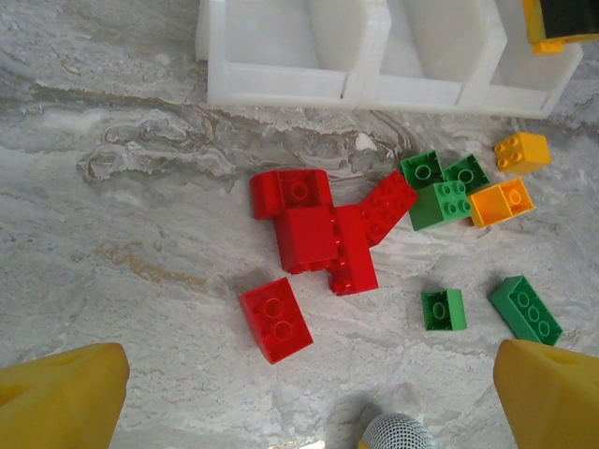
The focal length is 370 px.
[request] If the robot collected items in top-down order as shown in the photo, which of the green brick near (517, 301) or the orange lego near (522, 153) would be collected earlier? Return JSON.
[reply] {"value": "the orange lego"}
[request] Suppose someone exchanges the positions of the green brick near (517, 301) and the red lego near (271, 309); where would the green brick near (517, 301) sit relative to the red lego near (271, 309) in the photo, left or right? Return JSON.
[reply] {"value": "left"}
[request] To line the red lego near (271, 309) up horizontally with the green brick near (517, 301) in the image, which way should it slide, right or left? Return JSON.
[reply] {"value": "right"}
[request] Would a student be correct in claiming the camera is closer to the red lego near (271, 309) than to the orange lego near (522, 153)? Return JSON.
[reply] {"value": "yes"}
[request] Sideways bump of the orange lego near (522, 153) with the gripper: trailing edge is left or right, camera view? Return JSON.
[reply] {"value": "left"}
